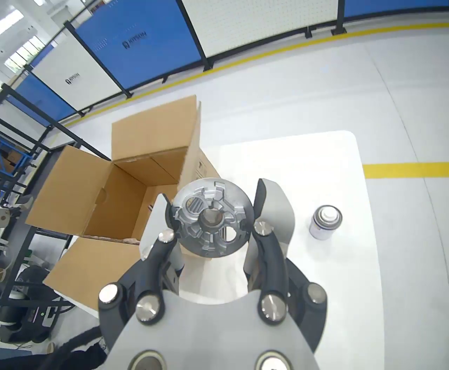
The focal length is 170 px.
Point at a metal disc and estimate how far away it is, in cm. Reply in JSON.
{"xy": [211, 242], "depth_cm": 12.0}
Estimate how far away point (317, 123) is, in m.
1.23
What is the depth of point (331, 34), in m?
1.63
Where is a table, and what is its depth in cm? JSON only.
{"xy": [315, 169], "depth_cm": 42.2}
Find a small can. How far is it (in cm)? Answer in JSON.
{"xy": [326, 222], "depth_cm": 28.2}
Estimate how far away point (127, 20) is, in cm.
178.7
